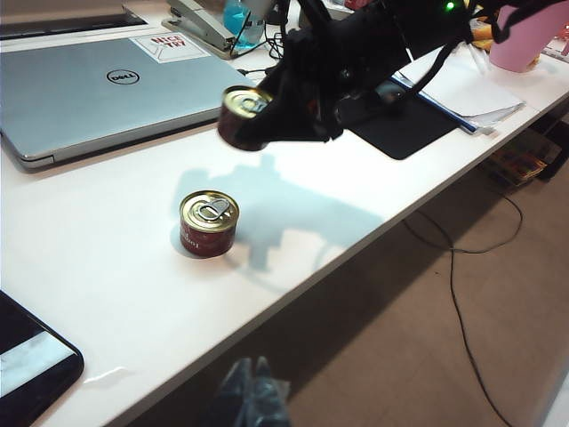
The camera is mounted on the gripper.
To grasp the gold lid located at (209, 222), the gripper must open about 5.3 cm.
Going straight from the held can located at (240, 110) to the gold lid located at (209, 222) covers 10.2 cm.
